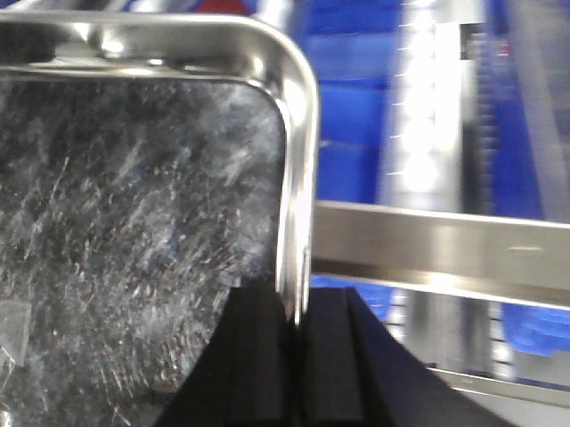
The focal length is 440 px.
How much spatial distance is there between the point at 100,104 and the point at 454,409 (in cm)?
16.9

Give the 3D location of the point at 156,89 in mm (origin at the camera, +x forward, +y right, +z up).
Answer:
(182, -52, 44)

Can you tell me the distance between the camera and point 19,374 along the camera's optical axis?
161 mm

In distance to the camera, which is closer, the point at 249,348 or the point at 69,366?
the point at 249,348

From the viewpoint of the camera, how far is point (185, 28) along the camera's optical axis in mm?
162

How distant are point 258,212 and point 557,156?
0.664ft

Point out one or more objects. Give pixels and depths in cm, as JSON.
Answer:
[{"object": "silver tray", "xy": [134, 223], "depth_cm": 17.1}]

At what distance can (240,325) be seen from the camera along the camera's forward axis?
97 mm

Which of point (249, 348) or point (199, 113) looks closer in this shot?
point (249, 348)

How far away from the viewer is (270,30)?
6.11 inches

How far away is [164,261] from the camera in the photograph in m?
0.166

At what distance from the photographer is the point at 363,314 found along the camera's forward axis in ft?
0.334

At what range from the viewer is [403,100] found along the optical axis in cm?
39.5

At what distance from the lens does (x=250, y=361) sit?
86mm

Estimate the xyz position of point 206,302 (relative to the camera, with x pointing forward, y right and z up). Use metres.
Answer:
(0.159, -0.028, -0.037)

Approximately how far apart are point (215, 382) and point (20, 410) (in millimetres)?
118

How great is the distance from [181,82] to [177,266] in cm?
7.3
